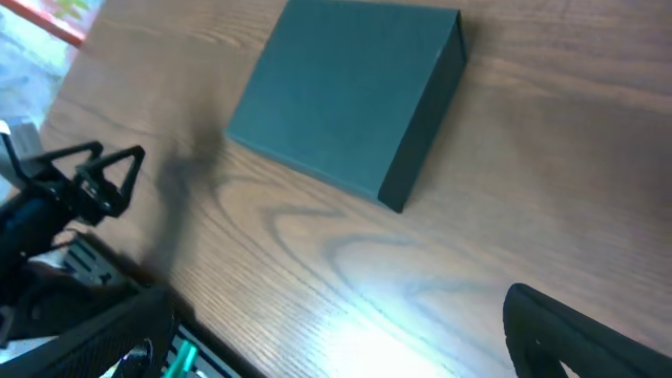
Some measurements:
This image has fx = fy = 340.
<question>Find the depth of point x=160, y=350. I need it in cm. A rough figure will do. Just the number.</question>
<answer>9</answer>
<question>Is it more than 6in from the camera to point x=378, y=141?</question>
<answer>yes</answer>
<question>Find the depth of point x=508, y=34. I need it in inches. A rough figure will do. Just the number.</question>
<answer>14</answer>
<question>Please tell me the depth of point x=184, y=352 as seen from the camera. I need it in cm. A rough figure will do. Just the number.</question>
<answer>40</answer>
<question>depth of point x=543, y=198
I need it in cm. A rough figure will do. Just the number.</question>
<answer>30</answer>
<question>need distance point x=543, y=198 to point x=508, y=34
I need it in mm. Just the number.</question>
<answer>179</answer>
